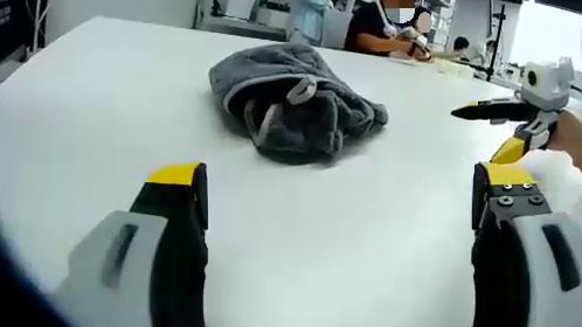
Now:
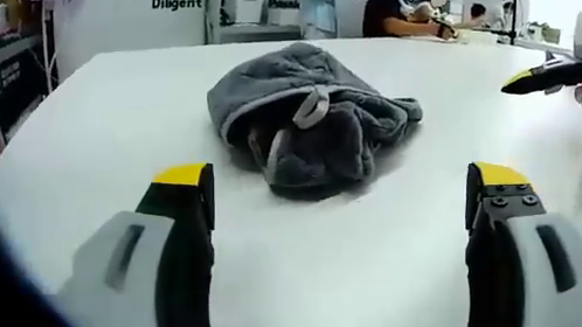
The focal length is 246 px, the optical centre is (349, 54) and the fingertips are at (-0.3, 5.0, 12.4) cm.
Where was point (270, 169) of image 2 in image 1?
[262, 133]
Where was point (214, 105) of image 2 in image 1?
[216, 79]
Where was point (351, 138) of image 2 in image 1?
[327, 118]
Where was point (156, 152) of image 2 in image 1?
[151, 119]
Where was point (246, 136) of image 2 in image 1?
[243, 106]
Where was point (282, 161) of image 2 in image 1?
[273, 127]
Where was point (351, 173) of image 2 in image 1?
[324, 146]
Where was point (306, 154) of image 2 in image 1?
[291, 125]
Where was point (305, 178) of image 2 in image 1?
[288, 143]
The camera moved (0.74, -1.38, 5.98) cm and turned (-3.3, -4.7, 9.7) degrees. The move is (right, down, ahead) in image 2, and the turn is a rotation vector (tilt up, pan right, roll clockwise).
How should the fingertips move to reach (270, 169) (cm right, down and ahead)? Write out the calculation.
Match in image 1: (262, 133)
Lens distortion: too large to triangulate
Depth ≈ 16.5 cm
Right of the camera ≈ -6.0 cm
Down from the camera ≈ 8.8 cm
From the fingertips = (right, down, depth) - fingertips = (-6.0, 8.8, 16.5) - (-0.3, 5.0, 12.4) = (-5.7, 3.8, 4.1) cm
Would closing now pinch that exact spot? no
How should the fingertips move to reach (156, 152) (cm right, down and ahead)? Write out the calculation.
Match in image 1: (151, 119)
Lens distortion: too large to triangulate
Depth ≈ 18.2 cm
Right of the camera ≈ -20.2 cm
Down from the camera ≈ 10.3 cm
From the fingertips = (right, down, depth) - fingertips = (-20.2, 10.3, 18.2) - (-0.3, 5.0, 12.4) = (-19.9, 5.3, 5.8) cm
Would closing now pinch that exact spot? no
